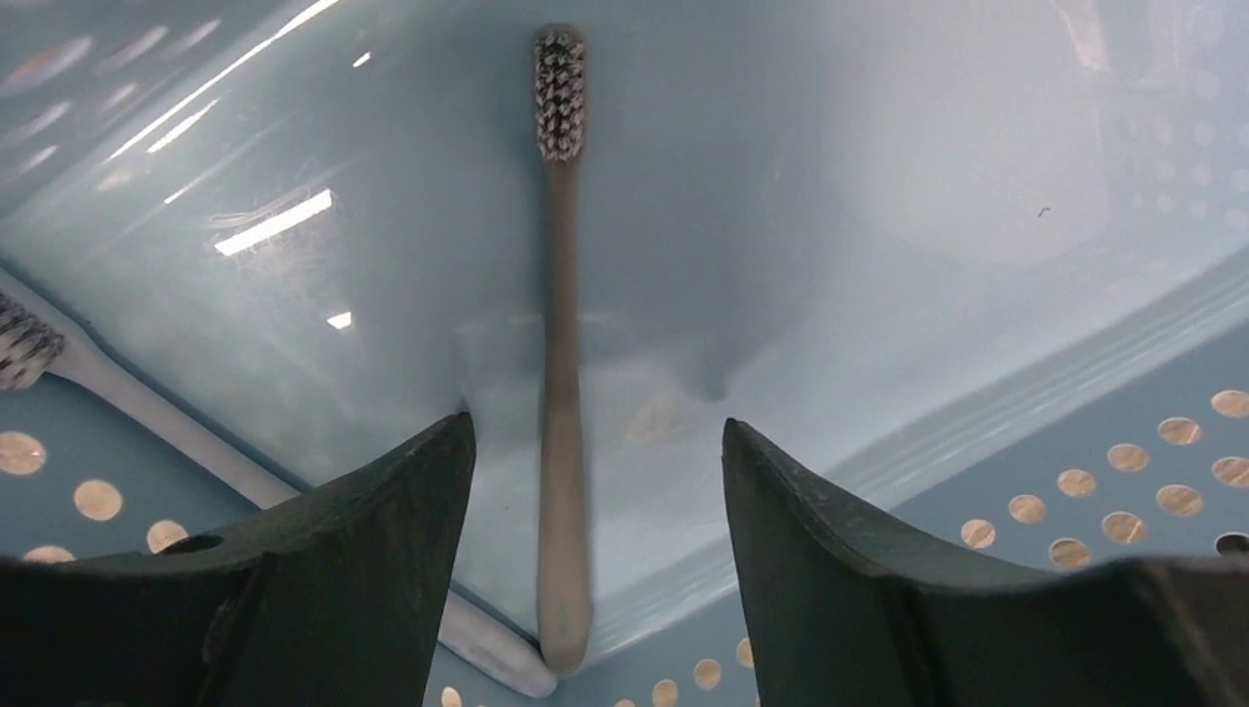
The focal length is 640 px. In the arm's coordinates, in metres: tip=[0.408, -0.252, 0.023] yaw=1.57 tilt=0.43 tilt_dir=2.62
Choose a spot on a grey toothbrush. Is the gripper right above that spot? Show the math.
Grey toothbrush: pixel (560, 368)
Where the gripper would land: (592, 419)
Gap right in the image ≈ -0.007 m
Gap up in the image ≈ 0.016 m
Image right, in the arm's axes = (cos(yaw), sin(yaw)) = (cos(1.57), sin(1.57)) = (0.001, 1.000)
Image up, in the arm's axes = (-sin(yaw), cos(yaw)) = (-1.000, 0.001)
Move = gap right × image right + gap up × image up = -0.007 × (0.001, 1.000) + 0.016 × (-1.000, 0.001) = (-0.016, -0.007) m
New position = tip + move = (0.408, -0.252) + (-0.016, -0.007) = (0.392, -0.259) m
Distance to move = √((-0.016)² + (-0.007)²) = 0.017 m
Lined up (within 0.02 m)? 0.017 < 0.02, so yes
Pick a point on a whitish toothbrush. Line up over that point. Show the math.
Whitish toothbrush: pixel (148, 413)
Where the gripper would land: (592, 419)
Gap right in the image ≈ -0.091 m
Gap up in the image ≈ 0.016 m
Image right, in the arm's axes = (cos(yaw), sin(yaw)) = (cos(1.57), sin(1.57)) = (0.001, 1.000)
Image up, in the arm's axes = (-sin(yaw), cos(yaw)) = (-1.000, 0.001)
Move = gap right × image right + gap up × image up = -0.091 × (0.001, 1.000) + 0.016 × (-1.000, 0.001) = (-0.016, -0.091) m
New position = tip + move = (0.408, -0.252) + (-0.016, -0.091) = (0.392, -0.343) m
Distance to move = √((-0.016)² + (-0.091)²) = 0.092 m
Lined up to begin with (within 0.02 m)? 0.092 ≥ 0.02, so no
